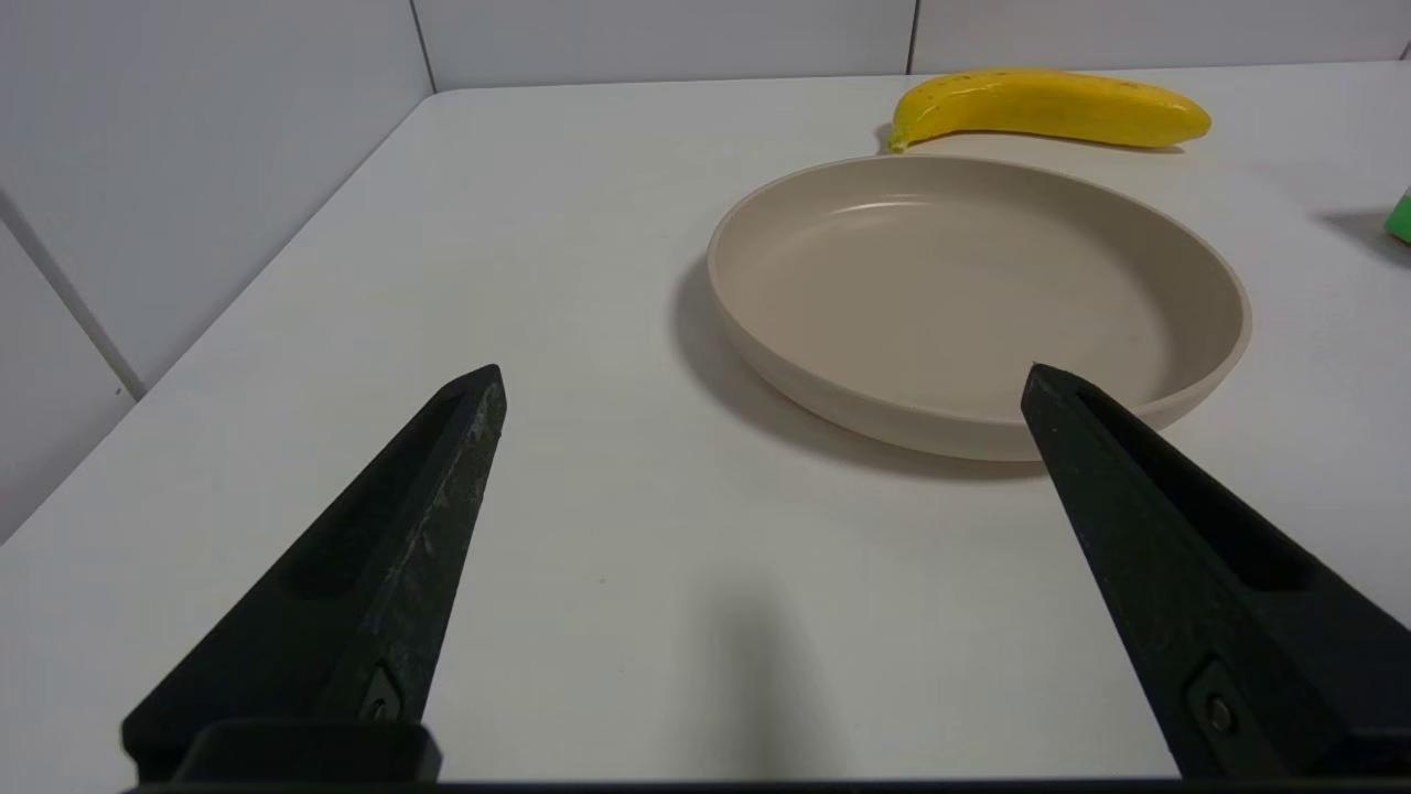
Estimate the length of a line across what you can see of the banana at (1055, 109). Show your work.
Real span ≈ 18.4 cm
Opposite edges: (895, 110), (1204, 109)
Span in pixels = √((1204 - 895)² + (110 - 109)²) = 309 px
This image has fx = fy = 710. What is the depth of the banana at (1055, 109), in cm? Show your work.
Depth = focal length · real span / span in pixels = 710 · 18.4 / 309 = 42.3 cm
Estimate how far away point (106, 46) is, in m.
0.292
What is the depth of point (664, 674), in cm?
19.9
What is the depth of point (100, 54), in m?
0.290
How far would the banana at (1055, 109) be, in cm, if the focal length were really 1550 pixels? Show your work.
Depth = focal length · real span / span in pixels = 1550 · 18.4 / 309 = 92.3 cm
